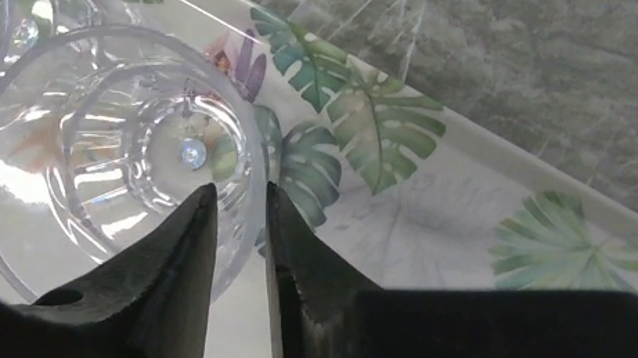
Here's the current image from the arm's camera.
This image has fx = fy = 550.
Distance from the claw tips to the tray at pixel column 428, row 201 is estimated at 4.4 inches.
